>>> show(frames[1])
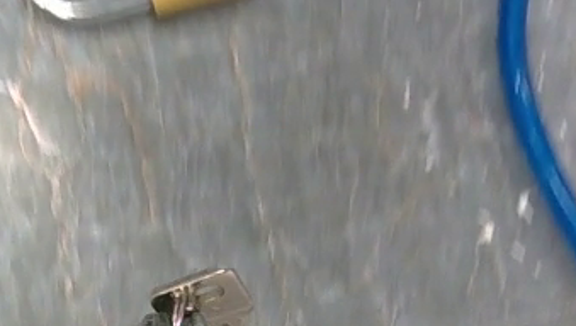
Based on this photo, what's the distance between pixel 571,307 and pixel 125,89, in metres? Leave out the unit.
0.231
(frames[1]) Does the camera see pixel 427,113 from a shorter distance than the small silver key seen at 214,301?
no
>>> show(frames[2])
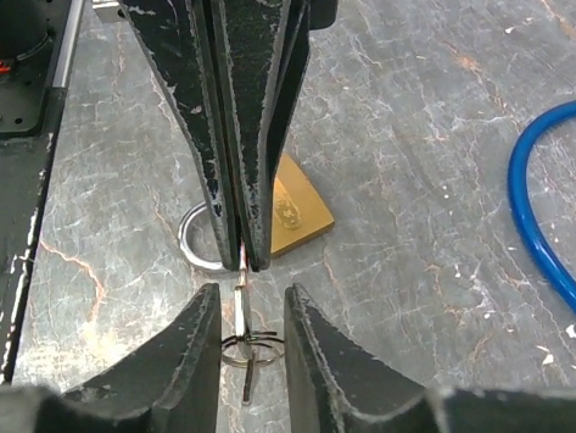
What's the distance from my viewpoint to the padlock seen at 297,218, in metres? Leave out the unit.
0.355
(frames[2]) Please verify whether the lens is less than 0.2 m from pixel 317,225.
no
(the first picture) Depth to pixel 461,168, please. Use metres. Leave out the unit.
0.361
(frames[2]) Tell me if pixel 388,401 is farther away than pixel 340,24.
no
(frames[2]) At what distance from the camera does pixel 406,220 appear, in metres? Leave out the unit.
0.372
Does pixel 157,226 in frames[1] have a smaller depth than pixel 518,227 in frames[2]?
yes
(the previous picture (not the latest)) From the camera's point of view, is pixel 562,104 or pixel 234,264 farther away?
pixel 562,104
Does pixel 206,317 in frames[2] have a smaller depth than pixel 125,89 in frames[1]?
yes
